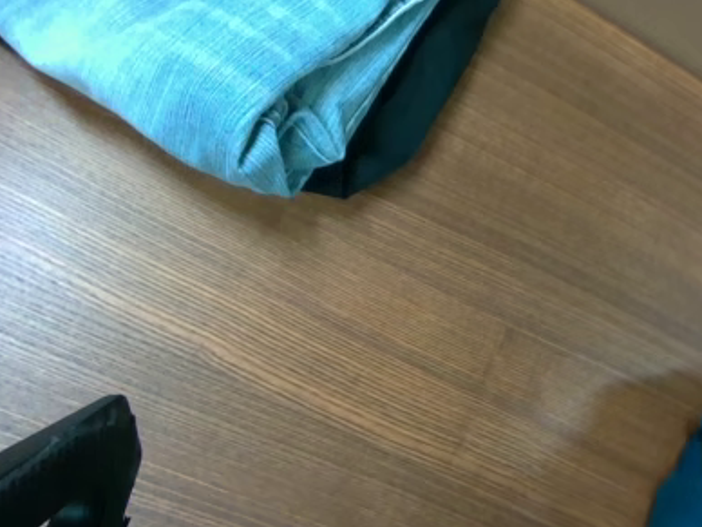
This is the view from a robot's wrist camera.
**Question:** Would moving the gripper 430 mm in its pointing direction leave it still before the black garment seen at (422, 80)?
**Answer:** No

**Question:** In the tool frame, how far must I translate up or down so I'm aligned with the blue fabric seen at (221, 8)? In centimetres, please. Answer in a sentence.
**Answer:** For the arm to point straight at the blue fabric seen at (221, 8), its up/down shift in the gripper frame is 3.8 cm up.

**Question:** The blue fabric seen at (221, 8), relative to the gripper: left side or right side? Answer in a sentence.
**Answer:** Relative to my fingers, the blue fabric seen at (221, 8) is on my left.

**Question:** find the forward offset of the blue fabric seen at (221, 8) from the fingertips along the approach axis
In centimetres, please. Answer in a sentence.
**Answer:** For the fingertips to be even with the blue fabric seen at (221, 8), the arm must advance 23.7 cm.

